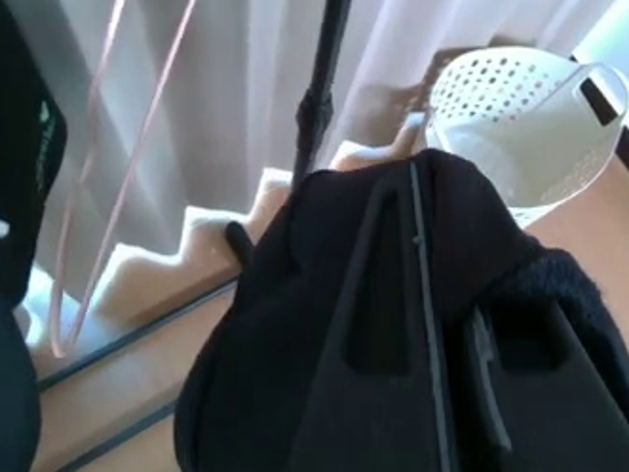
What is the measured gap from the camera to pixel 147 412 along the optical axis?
1228 mm

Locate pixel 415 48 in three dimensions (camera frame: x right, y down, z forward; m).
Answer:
(0.182, -0.338, 1.090)

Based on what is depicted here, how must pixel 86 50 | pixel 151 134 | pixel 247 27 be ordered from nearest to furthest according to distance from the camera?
pixel 86 50 → pixel 247 27 → pixel 151 134

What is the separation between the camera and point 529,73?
130.7 cm

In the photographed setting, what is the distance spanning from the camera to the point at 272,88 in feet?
3.433

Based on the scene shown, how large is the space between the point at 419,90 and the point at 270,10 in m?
0.535

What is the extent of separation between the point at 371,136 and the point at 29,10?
36.97 inches

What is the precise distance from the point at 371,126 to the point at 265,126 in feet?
1.046

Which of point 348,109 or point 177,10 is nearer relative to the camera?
point 177,10

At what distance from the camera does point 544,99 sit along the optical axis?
134.3 centimetres

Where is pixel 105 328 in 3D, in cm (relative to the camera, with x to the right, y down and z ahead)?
(-40.7, 18.0, 128.2)

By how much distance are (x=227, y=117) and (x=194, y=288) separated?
1.556ft

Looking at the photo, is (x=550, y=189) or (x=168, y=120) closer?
(x=168, y=120)

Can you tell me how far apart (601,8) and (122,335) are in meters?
1.261

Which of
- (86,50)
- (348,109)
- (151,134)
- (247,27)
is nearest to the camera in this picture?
(86,50)

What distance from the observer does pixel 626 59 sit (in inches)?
55.16

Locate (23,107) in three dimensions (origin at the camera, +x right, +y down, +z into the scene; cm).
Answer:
(-25.6, -11.5, 57.7)

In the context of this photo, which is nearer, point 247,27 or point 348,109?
point 247,27

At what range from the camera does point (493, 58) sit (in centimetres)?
127.3

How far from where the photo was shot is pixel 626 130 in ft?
4.887

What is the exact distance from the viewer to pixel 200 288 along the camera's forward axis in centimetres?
132.0

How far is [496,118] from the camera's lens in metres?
1.443

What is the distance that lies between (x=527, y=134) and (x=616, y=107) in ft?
0.739
